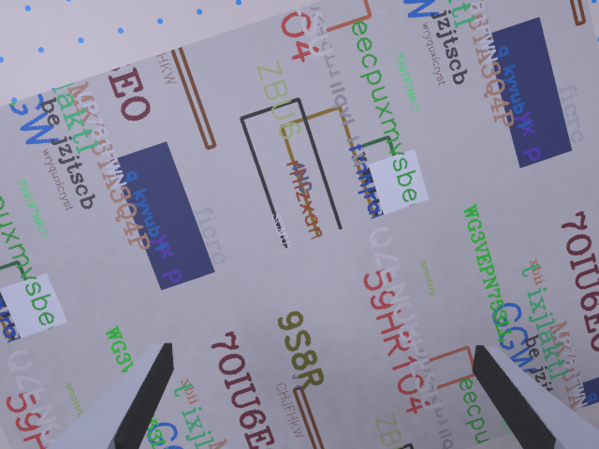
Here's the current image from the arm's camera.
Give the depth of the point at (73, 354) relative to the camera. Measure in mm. roughly 180mm
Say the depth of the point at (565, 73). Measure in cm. roughly 17.8cm
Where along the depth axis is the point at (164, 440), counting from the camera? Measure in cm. roughly 18.7cm
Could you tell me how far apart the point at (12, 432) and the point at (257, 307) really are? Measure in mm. roughly 121mm
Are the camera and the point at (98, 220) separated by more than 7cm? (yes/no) yes
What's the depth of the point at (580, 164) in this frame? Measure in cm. roughly 18.3cm
